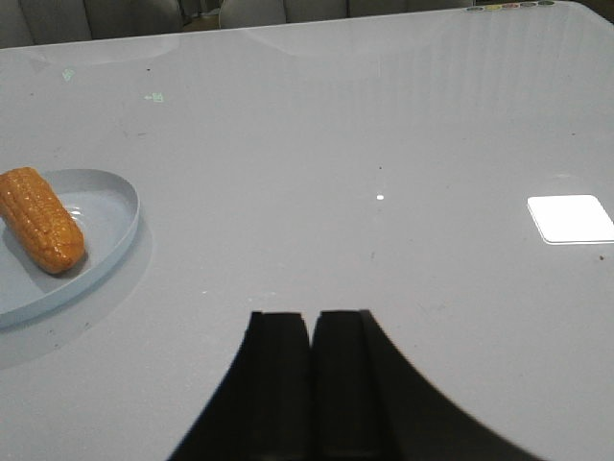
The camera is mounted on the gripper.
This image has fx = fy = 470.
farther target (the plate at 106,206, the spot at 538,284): The plate at 106,206
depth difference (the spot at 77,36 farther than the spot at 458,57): 515 mm
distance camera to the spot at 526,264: 321 mm
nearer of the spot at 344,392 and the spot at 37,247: The spot at 344,392
